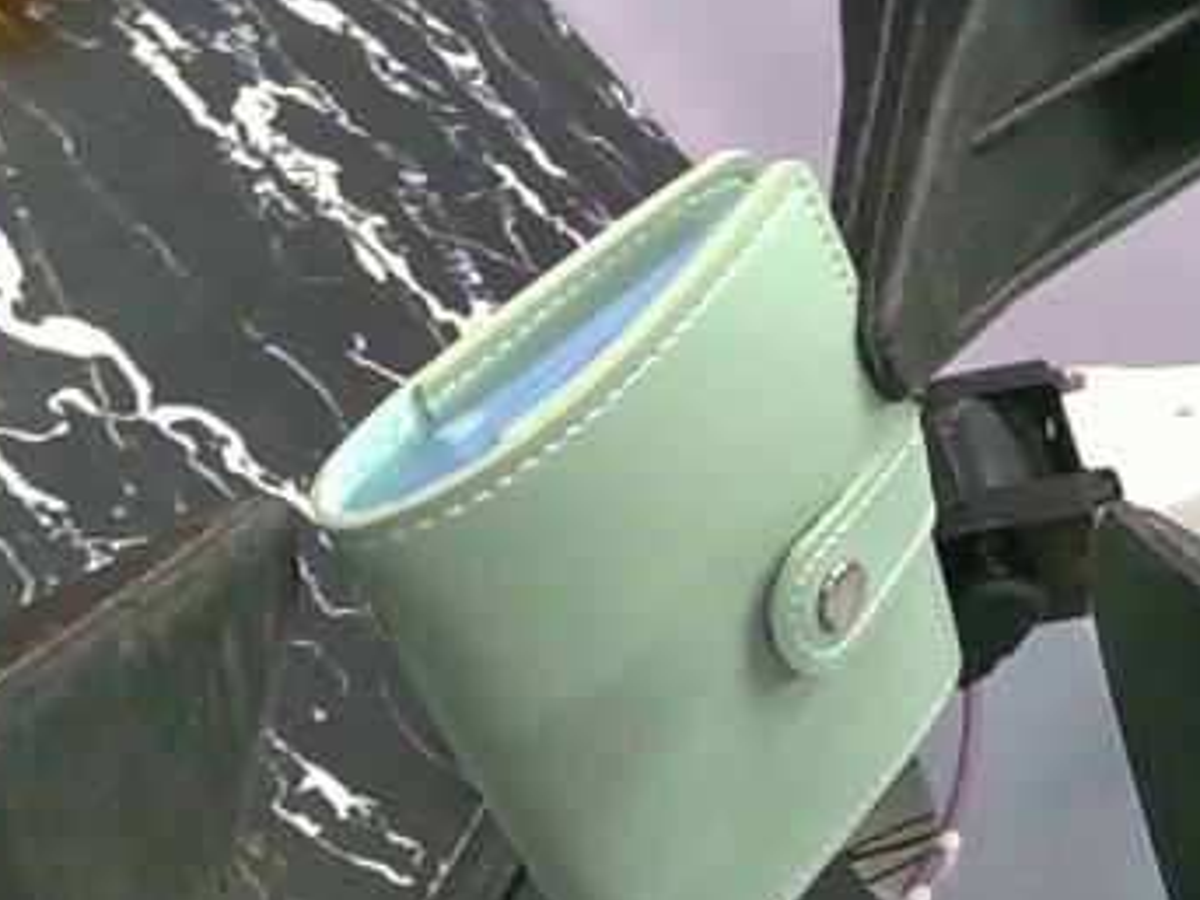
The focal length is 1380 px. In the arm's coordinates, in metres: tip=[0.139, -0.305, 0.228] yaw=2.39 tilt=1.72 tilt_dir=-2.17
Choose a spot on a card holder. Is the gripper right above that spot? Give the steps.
Card holder: pixel (638, 527)
Spot straight below the gripper: (630, 582)
Error right in the image ~ -0.003 m
Error up in the image ~ 0.004 m
Image right, in the arm's axes = (cos(yaw), sin(yaw)) = (cos(2.39), sin(2.39)) = (-0.731, 0.683)
Image up, in the arm's axes = (-sin(yaw), cos(yaw)) = (-0.683, -0.731)
Move = error right * image right + error up * image up = -0.003 * (-0.731, 0.683) + 0.004 * (-0.683, -0.731) = (-0.001, -0.005) m
Goal = tip + move = (0.139, -0.305) + (-0.001, -0.005) = (0.138, -0.310) m
Length of the move = sqrt((-0.001)**2 + (-0.005)**2) = 0.005 m
Lined up (within 0.02 m)? 0.005 < 0.02, so yes
